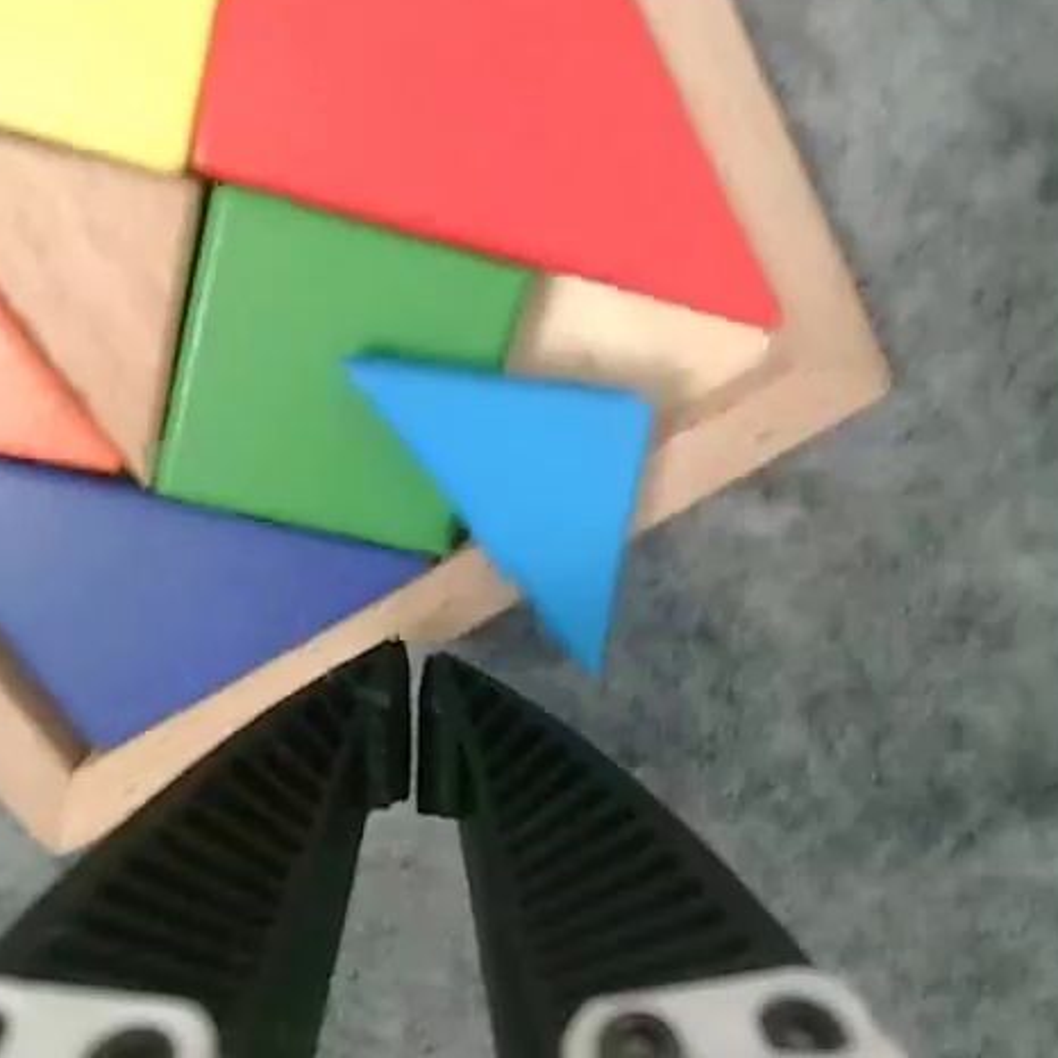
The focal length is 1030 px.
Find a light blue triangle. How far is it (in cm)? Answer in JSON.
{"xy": [530, 480], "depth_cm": 12.1}
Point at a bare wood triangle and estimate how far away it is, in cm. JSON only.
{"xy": [64, 253], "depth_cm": 11.5}
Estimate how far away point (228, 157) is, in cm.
11.4
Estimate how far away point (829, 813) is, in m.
0.155
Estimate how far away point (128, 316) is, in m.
0.117
